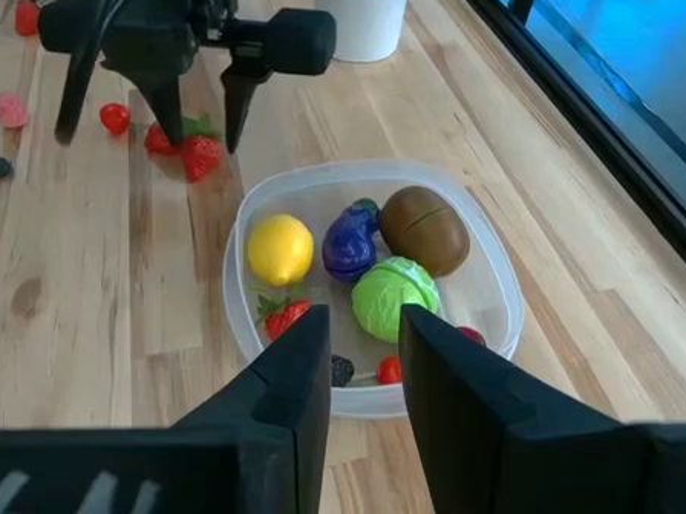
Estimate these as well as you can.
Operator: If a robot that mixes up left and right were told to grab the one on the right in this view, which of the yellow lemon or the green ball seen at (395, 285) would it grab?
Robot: The yellow lemon.
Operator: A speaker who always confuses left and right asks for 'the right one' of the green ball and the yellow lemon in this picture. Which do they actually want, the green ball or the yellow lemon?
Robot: The yellow lemon.
